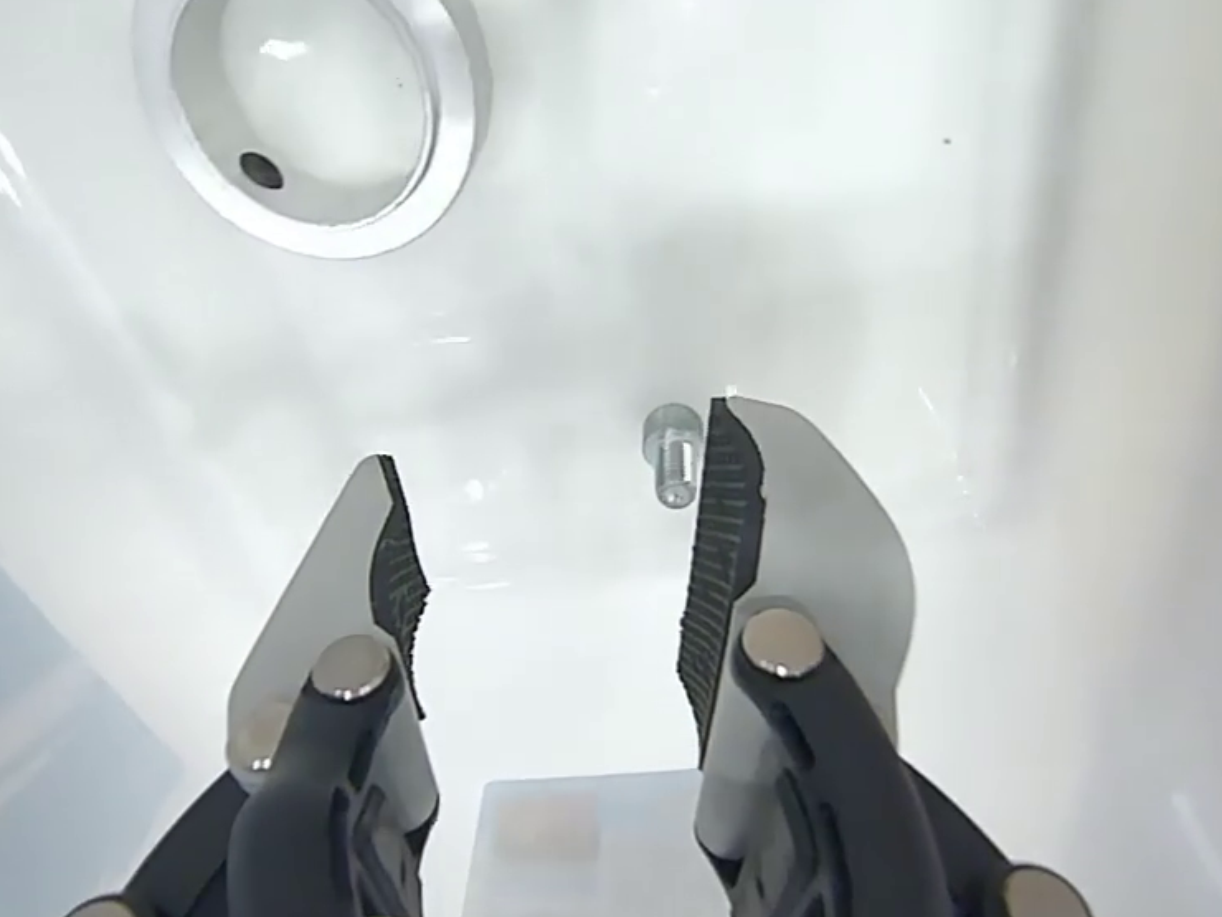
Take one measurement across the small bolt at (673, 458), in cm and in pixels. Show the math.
Real size ≈ 2.1 cm
Edges: (673, 403), (673, 509)
Apparent size = 509 - 403 = 106 px
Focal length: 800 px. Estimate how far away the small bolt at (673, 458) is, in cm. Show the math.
Depth = focal length · real size / apparent size = 800 · 2.1 / 106 = 15.8 cm
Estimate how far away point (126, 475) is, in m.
0.178
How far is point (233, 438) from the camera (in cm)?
17.1
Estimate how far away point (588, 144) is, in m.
0.130
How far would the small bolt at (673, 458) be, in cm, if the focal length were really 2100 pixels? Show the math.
Depth = focal length · real size / apparent size = 2100 · 2.1 / 106 = 41.6 cm
